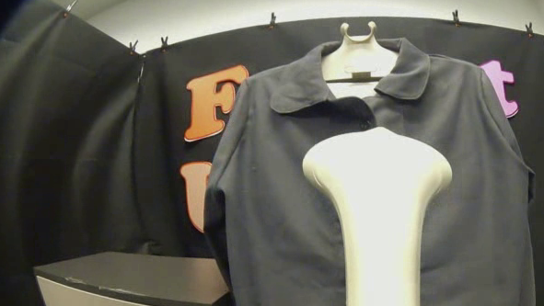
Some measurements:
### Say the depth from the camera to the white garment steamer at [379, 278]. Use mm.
114 mm

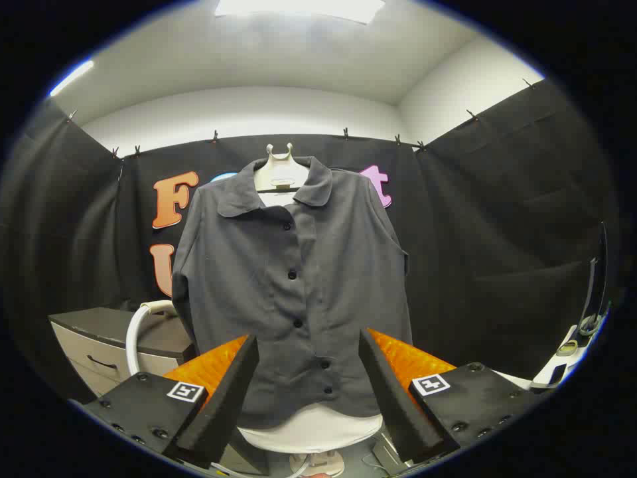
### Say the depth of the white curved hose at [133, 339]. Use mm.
278 mm

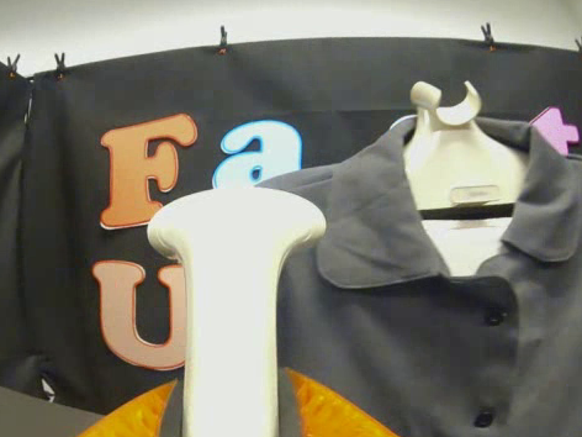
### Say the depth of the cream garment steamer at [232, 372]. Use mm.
118 mm

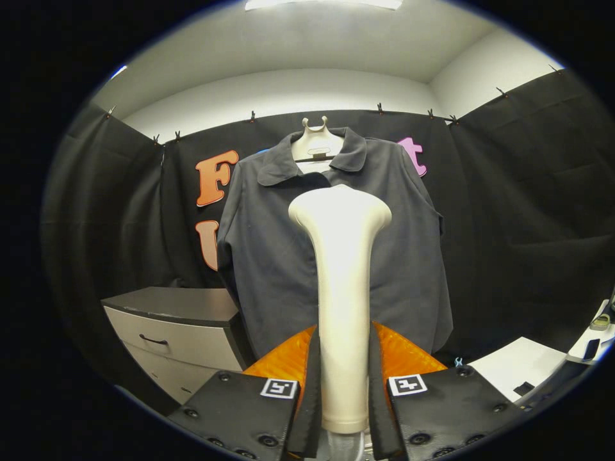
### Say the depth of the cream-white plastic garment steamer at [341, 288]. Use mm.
130 mm

